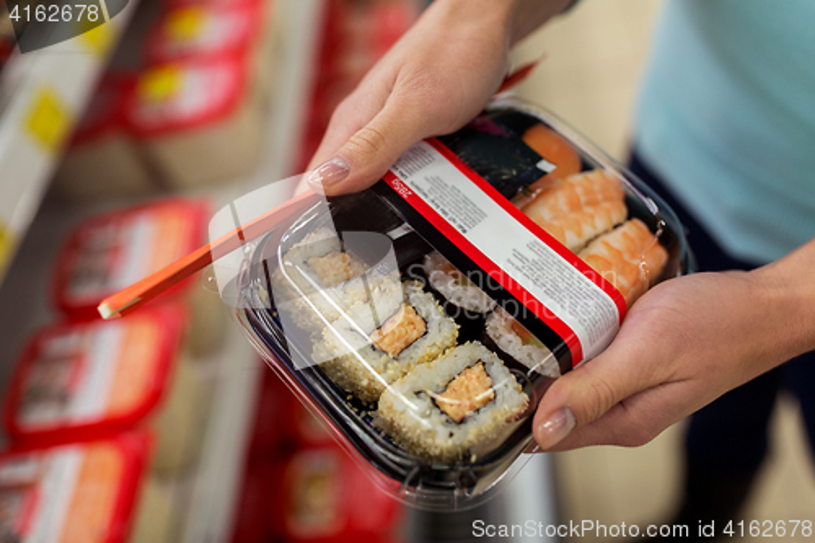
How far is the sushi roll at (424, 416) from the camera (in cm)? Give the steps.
Endpoints: (395, 442), (503, 362)
Physical size ≈ 4.3 cm
Size in the image = √((503 - 395)² + (442 - 362)²) = 134 px
Focal length ≈ 770 px
Distance = focal length · physical size / size in the image = 770 · 4.3 / 134 = 24.7 cm
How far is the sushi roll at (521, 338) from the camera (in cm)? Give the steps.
Endpoints: (488, 314), (558, 377)
Physical size ≈ 3.1 cm
Size in the image = √((558 - 488)² + (377 - 314)²) = 94 px
Distance = focal length · physical size / size in the image = 770 · 3.1 / 94 = 25.4 cm
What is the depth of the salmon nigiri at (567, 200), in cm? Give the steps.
Endpoints: (522, 210), (620, 181)
Physical size ≈ 3.8 cm
Size in the image = √((620 - 522)² + (210 - 181)²) = 102 px
Distance = focal length · physical size / size in the image = 770 · 3.8 / 102 = 28.7 cm
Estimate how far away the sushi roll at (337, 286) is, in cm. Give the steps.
Endpoints: (271, 281), (400, 281)
Physical size ≈ 4.3 cm
Size in the image = 400 - 271 = 129 px
Distance = focal length · physical size / size in the image = 770 · 4.3 / 129 = 25.7 cm
